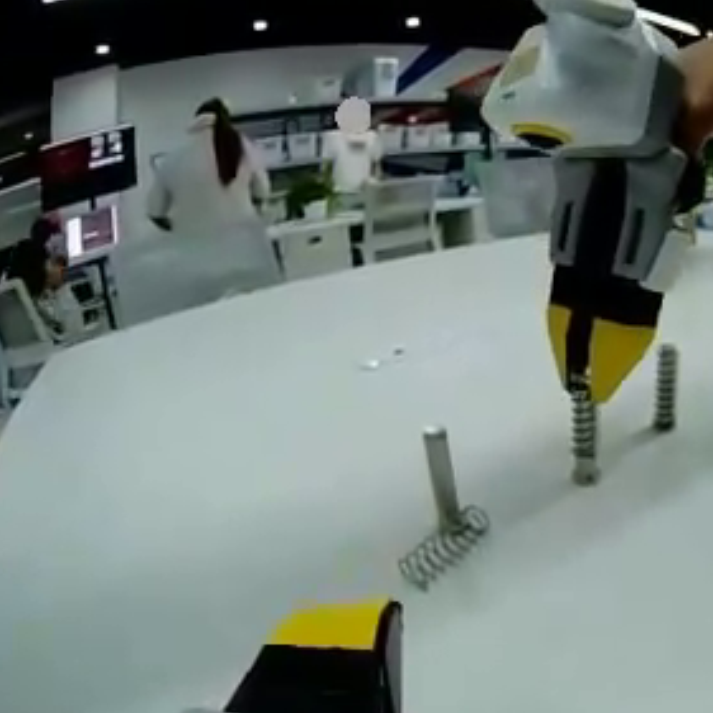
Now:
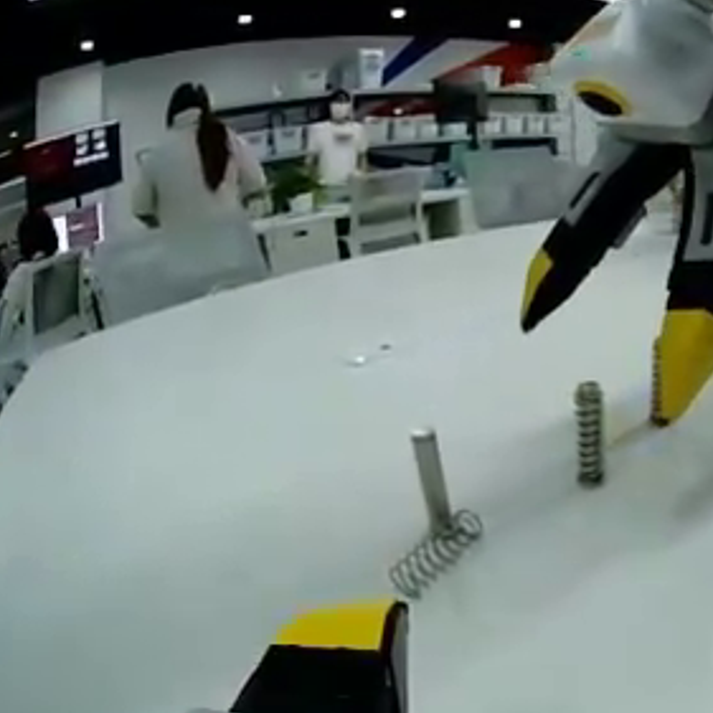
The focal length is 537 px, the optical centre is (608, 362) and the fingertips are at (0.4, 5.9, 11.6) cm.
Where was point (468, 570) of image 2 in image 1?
[475, 564]
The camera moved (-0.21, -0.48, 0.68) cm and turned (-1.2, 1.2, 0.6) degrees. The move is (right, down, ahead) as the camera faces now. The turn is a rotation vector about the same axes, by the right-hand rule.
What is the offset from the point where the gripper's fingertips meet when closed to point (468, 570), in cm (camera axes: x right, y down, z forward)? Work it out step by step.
In image 1: (475, 564)
Lens distortion: too large to triangulate
Depth ≈ 22.5 cm
Right of the camera ≈ -6.3 cm
Down from the camera ≈ 9.4 cm
Offset = (right, down, depth) - fingertips = (-6.3, 9.4, 22.5) - (0.4, 5.9, 11.6) = (-6.7, 3.5, 10.9) cm
Is that point where the fingertips would close? no
